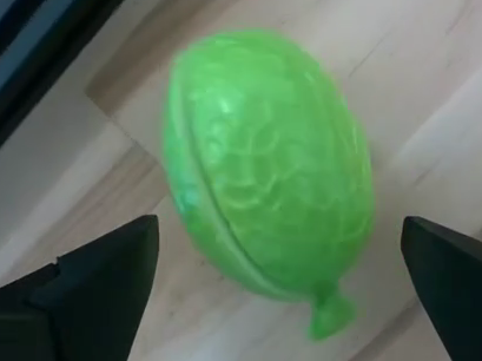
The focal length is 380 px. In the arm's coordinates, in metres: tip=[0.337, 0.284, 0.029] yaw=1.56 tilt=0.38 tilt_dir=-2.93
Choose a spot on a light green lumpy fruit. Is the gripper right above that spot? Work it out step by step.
Light green lumpy fruit: pixel (265, 155)
Going straight down, the gripper lands at: (282, 232)
Gap right in the picture ~ -0.003 m
Gap up in the picture ~ 0.021 m
Picture right, in the arm's axes = (cos(yaw), sin(yaw)) = (cos(1.56), sin(1.56)) = (0.011, 1.000)
Picture up, in the arm's axes = (-sin(yaw), cos(yaw)) = (-1.000, 0.011)
Move = gap right * picture right + gap up * picture up = -0.003 * (0.011, 1.000) + 0.021 * (-1.000, 0.011) = (-0.021, -0.003) m
New position = tip + move = (0.337, 0.284) + (-0.021, -0.003) = (0.316, 0.281) m
Length of the move = sqrt((-0.021)**2 + (-0.003)**2) = 0.021 m
Lined up (within 0.02 m)? 0.021 >= 0.02, so no
